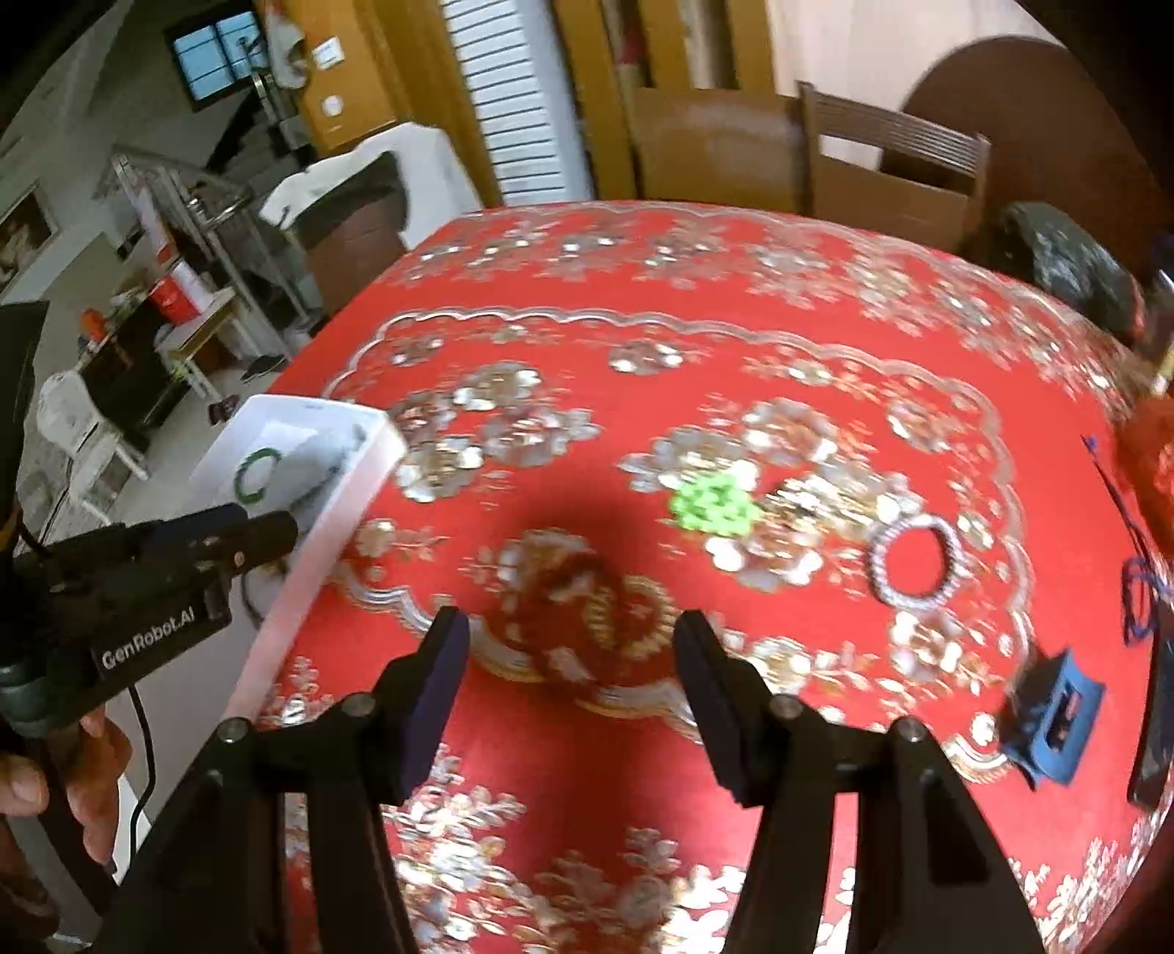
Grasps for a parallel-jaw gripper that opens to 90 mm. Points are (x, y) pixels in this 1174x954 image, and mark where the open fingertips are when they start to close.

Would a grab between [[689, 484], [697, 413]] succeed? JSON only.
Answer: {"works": false, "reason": "misses"}

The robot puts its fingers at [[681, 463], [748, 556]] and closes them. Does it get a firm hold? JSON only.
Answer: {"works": false, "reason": "slips"}

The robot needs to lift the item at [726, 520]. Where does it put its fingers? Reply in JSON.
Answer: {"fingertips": [[708, 552], [720, 466]]}

